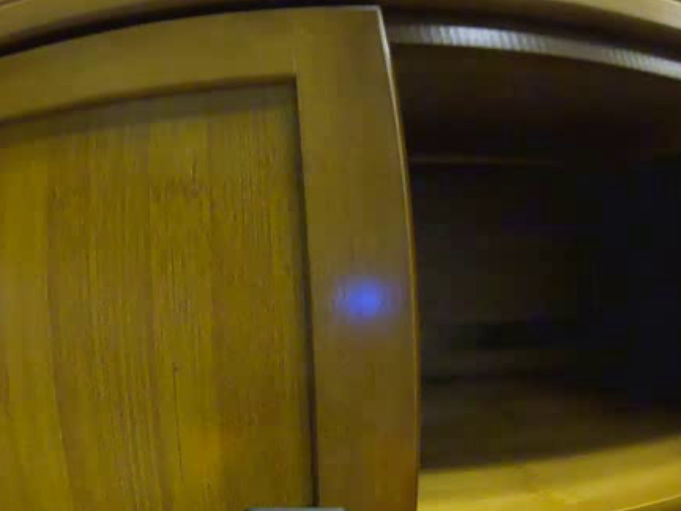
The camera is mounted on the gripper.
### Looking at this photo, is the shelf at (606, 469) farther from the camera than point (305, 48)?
Yes.

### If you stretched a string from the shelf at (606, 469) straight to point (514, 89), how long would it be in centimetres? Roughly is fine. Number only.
23

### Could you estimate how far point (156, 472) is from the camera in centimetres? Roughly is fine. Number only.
15

